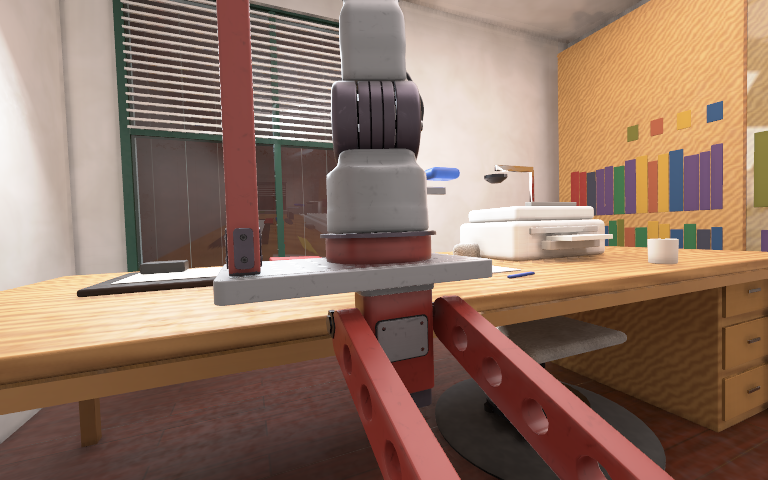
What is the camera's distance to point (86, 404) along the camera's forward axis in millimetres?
1429

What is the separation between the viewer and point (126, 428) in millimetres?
1559

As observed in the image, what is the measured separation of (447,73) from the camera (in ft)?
10.611

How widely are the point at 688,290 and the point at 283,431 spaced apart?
1669 mm

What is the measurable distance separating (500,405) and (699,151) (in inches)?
123.60

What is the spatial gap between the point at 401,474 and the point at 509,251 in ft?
4.365

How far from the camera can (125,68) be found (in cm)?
220.3

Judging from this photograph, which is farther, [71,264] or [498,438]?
[71,264]

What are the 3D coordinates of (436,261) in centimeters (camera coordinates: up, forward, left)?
(-2.9, 44.2, -7.0)

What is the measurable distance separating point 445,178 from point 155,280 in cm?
133.6

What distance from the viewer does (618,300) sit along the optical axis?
37.32 inches

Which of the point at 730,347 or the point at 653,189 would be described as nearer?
the point at 730,347

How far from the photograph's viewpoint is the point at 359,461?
4.228ft

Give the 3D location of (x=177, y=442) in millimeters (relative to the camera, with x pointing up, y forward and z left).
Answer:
(-885, 1441, 902)

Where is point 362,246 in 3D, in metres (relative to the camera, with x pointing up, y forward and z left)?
(-0.008, 0.429, 0.028)

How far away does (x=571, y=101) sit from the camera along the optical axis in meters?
3.364

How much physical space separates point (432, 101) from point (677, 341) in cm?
260.3

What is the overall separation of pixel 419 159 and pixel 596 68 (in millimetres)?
1875

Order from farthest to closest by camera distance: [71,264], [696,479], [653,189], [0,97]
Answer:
[653,189] > [71,264] > [0,97] > [696,479]

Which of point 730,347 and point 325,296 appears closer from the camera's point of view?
point 325,296

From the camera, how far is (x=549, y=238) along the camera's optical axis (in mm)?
1477

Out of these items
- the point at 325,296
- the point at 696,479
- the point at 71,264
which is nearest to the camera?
the point at 325,296

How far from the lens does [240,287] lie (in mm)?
331
